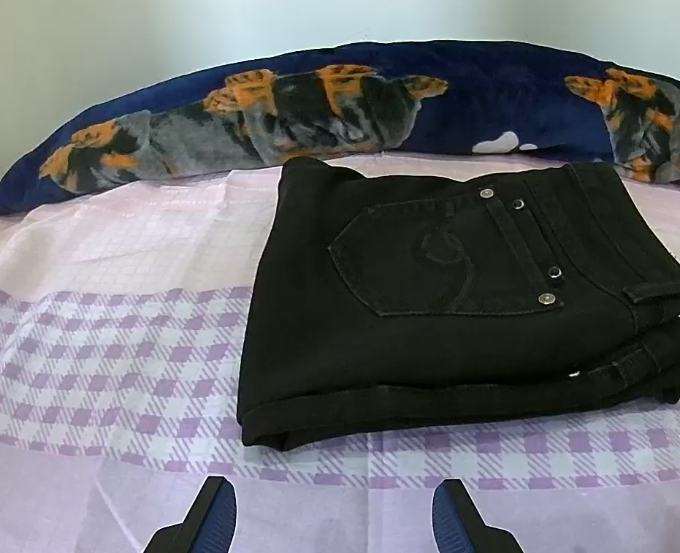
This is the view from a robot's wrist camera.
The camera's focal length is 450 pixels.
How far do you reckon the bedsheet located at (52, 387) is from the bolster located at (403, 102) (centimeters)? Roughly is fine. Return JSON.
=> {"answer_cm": 39}
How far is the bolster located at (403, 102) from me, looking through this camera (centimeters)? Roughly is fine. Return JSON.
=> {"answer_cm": 42}
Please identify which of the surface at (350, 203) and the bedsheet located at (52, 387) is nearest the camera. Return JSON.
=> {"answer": "bedsheet located at (52, 387)"}
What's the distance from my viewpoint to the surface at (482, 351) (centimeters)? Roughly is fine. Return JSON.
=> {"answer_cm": 20}
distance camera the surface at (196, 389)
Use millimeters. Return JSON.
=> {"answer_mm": 233}
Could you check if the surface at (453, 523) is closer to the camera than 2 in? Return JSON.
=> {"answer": false}
